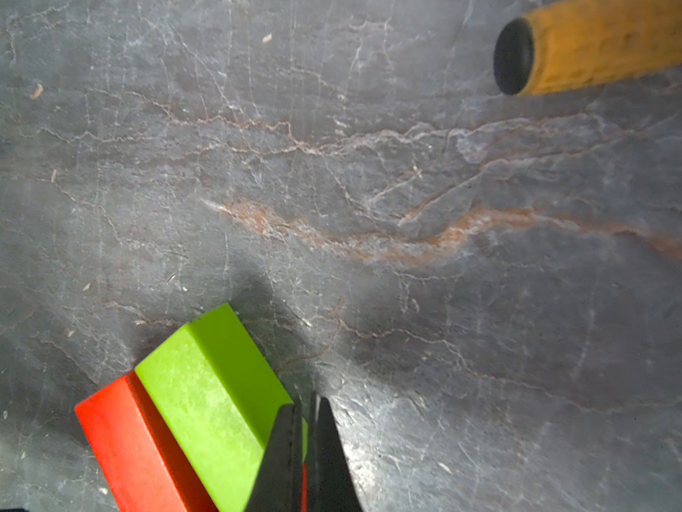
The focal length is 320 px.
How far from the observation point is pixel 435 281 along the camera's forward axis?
4.80 inches

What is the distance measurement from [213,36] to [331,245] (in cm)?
9.5

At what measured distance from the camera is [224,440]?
0.332 ft

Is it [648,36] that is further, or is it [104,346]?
[104,346]

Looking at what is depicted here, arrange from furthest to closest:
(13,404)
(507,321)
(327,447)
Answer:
(13,404) → (507,321) → (327,447)

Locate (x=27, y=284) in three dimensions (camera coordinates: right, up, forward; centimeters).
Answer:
(-16.4, -1.4, 14.3)

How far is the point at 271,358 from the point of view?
0.427 feet

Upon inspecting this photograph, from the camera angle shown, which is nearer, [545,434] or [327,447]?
[327,447]

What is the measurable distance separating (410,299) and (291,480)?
0.239 ft

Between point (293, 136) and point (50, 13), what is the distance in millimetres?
138

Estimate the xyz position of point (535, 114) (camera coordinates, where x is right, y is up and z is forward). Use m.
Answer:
(0.063, 0.044, 0.115)

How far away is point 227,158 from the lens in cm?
12.7

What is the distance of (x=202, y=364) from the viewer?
0.101m

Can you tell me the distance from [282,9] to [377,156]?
0.067 meters

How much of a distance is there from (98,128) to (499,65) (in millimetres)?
165

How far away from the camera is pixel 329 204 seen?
4.88 inches

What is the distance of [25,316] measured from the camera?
14.5 cm

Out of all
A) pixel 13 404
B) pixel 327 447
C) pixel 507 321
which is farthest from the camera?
pixel 13 404

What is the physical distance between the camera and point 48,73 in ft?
0.440

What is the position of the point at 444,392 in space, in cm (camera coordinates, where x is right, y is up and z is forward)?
(3.7, -4.7, 12.4)

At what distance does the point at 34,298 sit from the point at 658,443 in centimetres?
26.3

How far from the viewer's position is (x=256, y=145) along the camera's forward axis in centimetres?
12.5

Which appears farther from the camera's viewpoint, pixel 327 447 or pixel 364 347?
pixel 364 347
